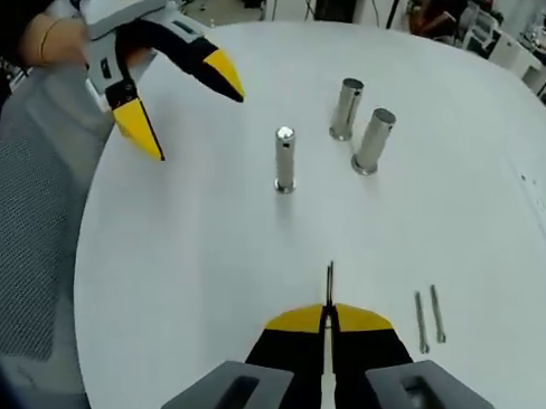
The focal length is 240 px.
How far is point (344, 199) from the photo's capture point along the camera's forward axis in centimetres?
19.7

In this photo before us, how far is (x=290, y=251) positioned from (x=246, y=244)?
34 mm

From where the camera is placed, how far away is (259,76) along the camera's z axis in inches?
11.61

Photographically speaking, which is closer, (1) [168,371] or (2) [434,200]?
(1) [168,371]

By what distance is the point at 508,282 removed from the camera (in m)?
0.140

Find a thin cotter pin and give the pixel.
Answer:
(329, 283)

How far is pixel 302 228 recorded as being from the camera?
18.6 centimetres

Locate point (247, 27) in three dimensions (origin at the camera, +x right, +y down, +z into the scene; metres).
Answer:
(-0.074, -0.377, 0.406)

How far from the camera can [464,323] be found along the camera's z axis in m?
0.133

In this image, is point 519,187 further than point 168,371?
Yes

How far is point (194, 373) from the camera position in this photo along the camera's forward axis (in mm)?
135

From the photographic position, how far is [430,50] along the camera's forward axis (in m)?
0.381

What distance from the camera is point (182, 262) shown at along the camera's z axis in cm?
17.7

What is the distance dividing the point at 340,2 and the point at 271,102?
87.42 inches

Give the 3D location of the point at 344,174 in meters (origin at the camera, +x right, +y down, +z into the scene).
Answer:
(0.065, -0.027, 0.210)

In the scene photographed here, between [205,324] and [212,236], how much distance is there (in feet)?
0.229

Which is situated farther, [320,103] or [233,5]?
[233,5]

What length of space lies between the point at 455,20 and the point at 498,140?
2110 mm
